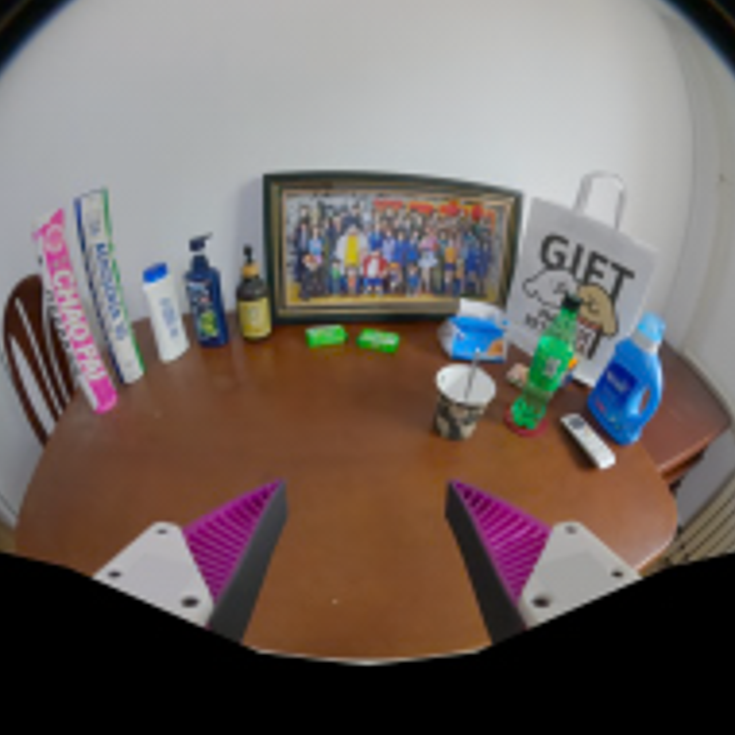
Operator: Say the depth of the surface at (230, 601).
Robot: around 7.1 centimetres
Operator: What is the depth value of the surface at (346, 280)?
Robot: around 76.2 centimetres
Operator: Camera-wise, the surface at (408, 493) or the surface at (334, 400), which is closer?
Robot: the surface at (408, 493)
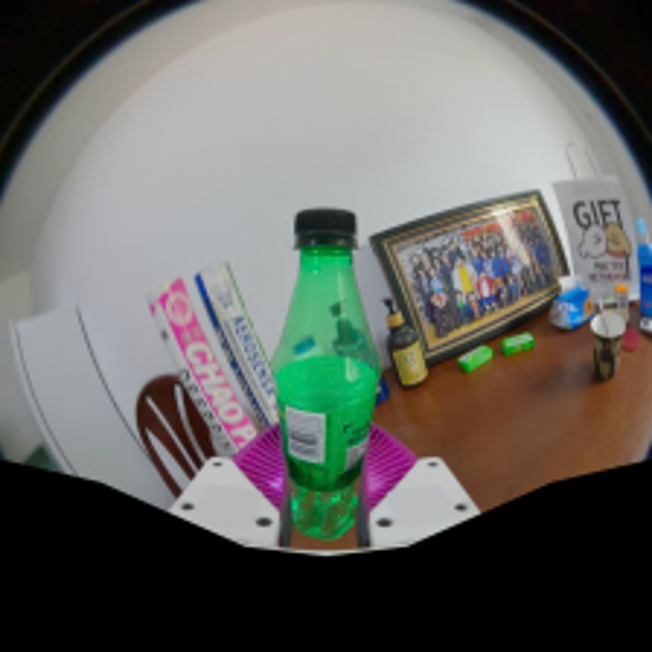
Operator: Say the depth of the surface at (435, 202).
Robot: around 59.9 centimetres
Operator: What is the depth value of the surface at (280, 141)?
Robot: around 58.2 centimetres
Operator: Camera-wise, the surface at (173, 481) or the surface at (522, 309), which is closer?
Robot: the surface at (522, 309)
